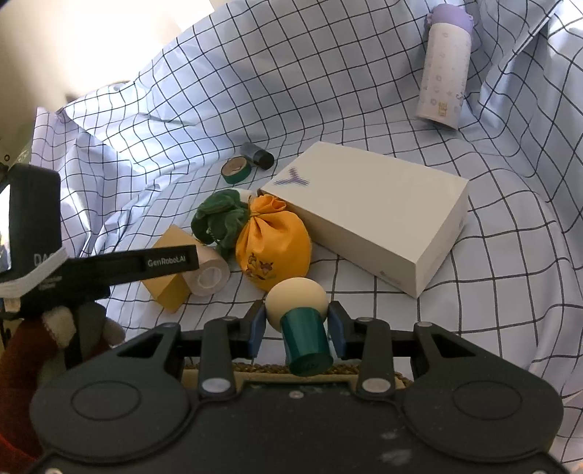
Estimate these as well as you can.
The lilac-capped bottle at (445,65) and the small mushroom-shaped toy at (300,316) differ in depth, and the closer of them is the small mushroom-shaped toy.
The distance separating the small mushroom-shaped toy at (300,316) and the lilac-capped bottle at (445,65) is roughly 338mm.
Given the white box at (368,215) and the spot at (82,271), the farther one from the lens is the white box at (368,215).
The spot at (131,160) lies at roughly 468mm from the camera.
From the look of it, the spot at (260,288) is 256mm from the camera.
From where the picture was taken, the spot at (496,140) is about 255mm away.
The straight-line distance between the spot at (484,321) and the white box at (368,215) is 123mm.
Comparing the spot at (484,321) with the spot at (133,313), the nearer to the camera is the spot at (484,321).
